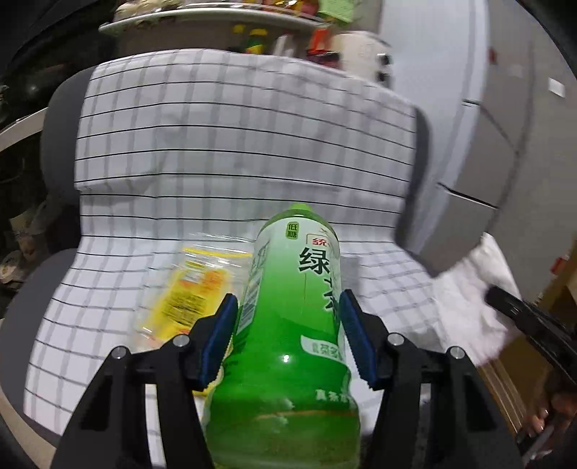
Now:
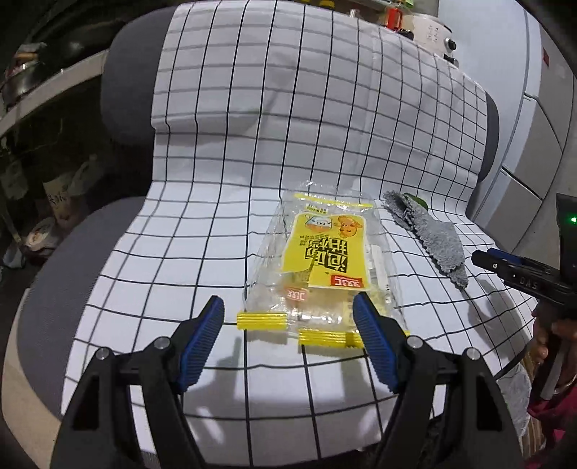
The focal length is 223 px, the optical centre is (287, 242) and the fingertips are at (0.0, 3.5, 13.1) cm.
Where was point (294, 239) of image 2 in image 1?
[167, 295]
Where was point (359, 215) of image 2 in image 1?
[228, 269]
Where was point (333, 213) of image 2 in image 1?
[209, 267]
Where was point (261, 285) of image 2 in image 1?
[139, 333]
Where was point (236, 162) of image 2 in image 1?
[142, 219]
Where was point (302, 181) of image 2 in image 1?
[198, 232]
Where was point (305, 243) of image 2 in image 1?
[170, 299]
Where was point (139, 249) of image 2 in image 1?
[70, 298]
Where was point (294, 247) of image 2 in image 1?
[163, 303]
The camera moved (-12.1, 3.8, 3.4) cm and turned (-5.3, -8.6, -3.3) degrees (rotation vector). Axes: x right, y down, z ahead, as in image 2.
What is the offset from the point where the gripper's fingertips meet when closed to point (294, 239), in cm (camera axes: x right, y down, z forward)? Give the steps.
Match in image 1: (167, 295)
Lens distortion: too large to triangulate
Depth by eye ~ 22.7 cm
Right of the camera = (x - centre x) * depth / focal length = (294 - 287) * 22.7 / 223 = 0.7 cm
Down from the camera = (y - centre y) * depth / focal length = (239 - 242) * 22.7 / 223 = -0.3 cm
From the fingertips = (right, down, depth) - fingertips = (0.7, -0.3, 22.7) - (0.0, 3.5, 13.1) = (0.7, -3.8, 9.6) cm
Between the fingers? no
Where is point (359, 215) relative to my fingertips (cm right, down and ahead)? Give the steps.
Match in image 1: (228, 269)
Lens distortion: small
Without the rotation = (228, 269) rotated by (5.3, 8.6, 3.3) degrees = (262, 245)
Disparity in x = 262 - 359 = -97 px
Pixels from centre = 262 - 287 = -25 px
Depth = (focal length * move right - pixels from centre * move ahead) / disparity = (223 * (-12.1) - (-25) * 3.4) / (-97) = (-2698.3 - (-85)) / (-97) = -2613.3 / (-97) = 26.9 cm
Right of the camera ~ 9.2 cm
Down from the camera ~ -3.4 cm
From the fingertips = (right, down, depth) - fingertips = (9.2, -3.4, 26.9) - (0.0, 3.5, 13.1) = (9.2, -6.9, 13.8) cm
Between the fingers? no
